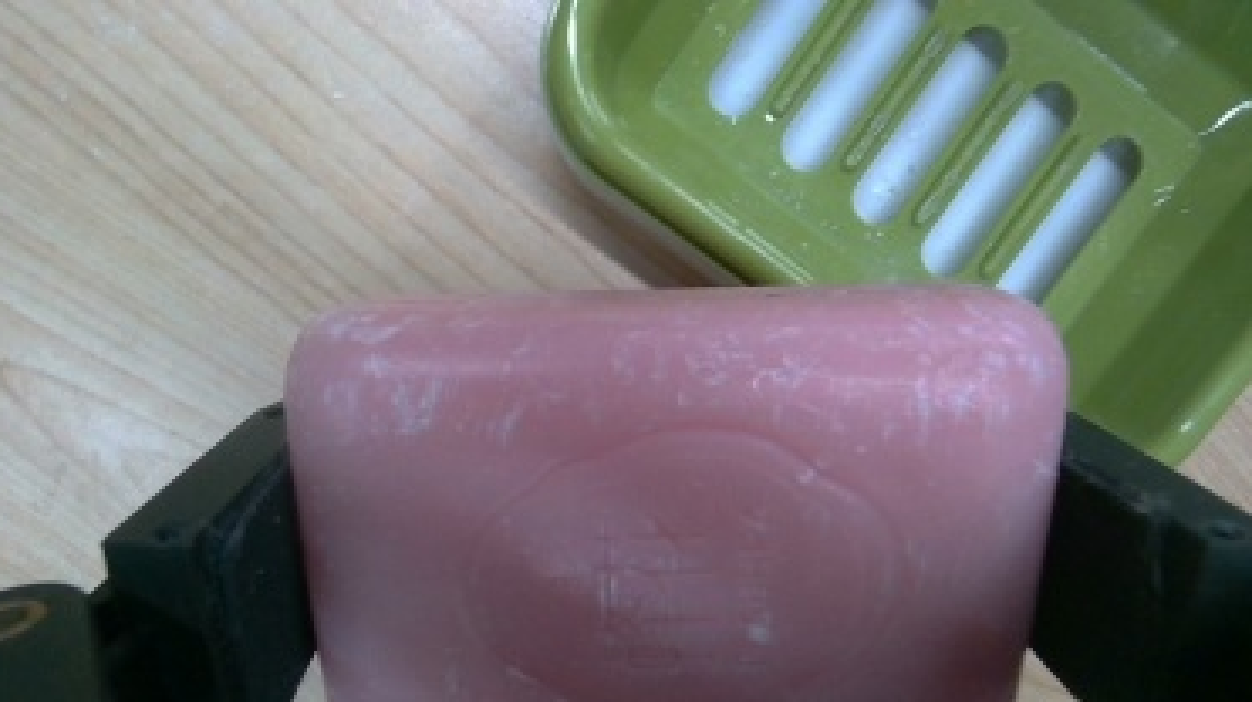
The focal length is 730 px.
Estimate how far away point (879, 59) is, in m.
0.140
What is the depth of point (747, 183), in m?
0.141
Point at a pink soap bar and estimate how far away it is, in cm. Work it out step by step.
Position in the image: (673, 504)
Endpoints: (306, 544), (1044, 520)
Size in pixels = sqrt((1044 - 306)^2 + (544 - 520)^2) = 738 px
Real size: about 7.3 cm
Distance = focal length * real size / size in pixels = 730 * 7.3 / 738 = 7.2 cm
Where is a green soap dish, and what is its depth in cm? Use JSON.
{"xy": [1061, 150], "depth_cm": 14.2}
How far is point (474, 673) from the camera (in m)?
0.074
